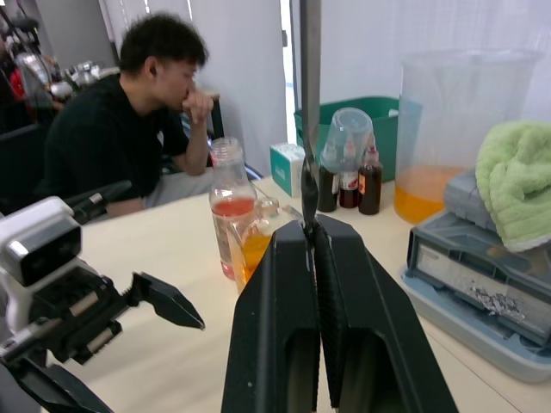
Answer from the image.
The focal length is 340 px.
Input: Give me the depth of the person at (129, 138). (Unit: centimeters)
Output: The person at (129, 138) sits about 102.5 cm away.
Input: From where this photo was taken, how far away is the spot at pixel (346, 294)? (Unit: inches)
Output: Somewhere near 2.5 in.
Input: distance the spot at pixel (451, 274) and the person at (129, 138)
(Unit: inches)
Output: They're about 37.5 in apart.
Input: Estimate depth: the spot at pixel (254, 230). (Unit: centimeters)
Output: The depth is 38.4 cm.
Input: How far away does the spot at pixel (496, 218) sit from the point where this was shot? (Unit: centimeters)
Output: The spot at pixel (496, 218) sits about 32.8 cm away.
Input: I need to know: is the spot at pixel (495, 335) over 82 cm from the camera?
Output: No.
